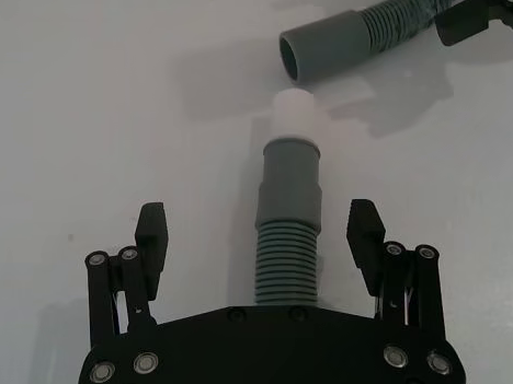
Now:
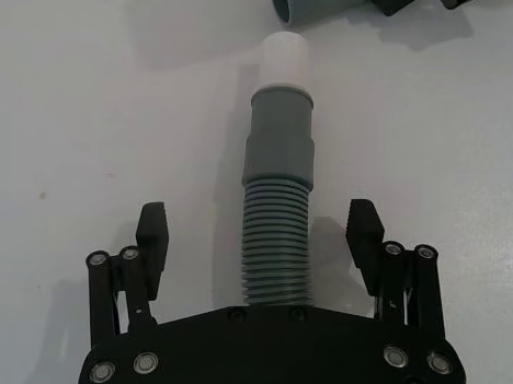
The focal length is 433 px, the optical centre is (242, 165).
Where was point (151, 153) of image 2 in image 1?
[172, 199]
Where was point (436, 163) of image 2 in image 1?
[440, 209]
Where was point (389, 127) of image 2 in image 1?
[393, 175]
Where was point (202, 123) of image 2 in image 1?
[218, 171]
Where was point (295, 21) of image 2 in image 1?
[303, 79]
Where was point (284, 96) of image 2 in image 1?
[293, 147]
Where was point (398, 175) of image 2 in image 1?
[403, 220]
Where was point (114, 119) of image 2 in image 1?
[139, 168]
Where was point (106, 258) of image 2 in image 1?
on the gripper
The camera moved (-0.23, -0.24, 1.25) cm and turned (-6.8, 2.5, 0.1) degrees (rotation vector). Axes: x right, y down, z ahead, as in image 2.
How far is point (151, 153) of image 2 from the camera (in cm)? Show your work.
Same point in image 1: (172, 199)
Lens distortion: small
Without the rotation = (172, 199) rotated by (6.8, -2.5, -0.1) degrees = (153, 148)
Shift in y = 148 - 153 = -5 px, too small to triangulate
Depth ≈ 14.3 cm
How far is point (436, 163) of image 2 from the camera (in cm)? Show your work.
Same point in image 1: (440, 209)
Lens distortion: small
Without the rotation = (440, 209) rotated by (6.8, -2.5, -0.1) degrees = (417, 157)
Shift in x = 417 - 436 = -19 px
Pixels from centre = 417 - 242 = 175 px
Depth = (focal length × move right - pixels from centre × move ahead) / shift = (433 × (-0.23) - 175 × 1.25) / (-19) = (-99.59 - 218.75) / (-19) = -318.34 / (-19) = 16.8 cm
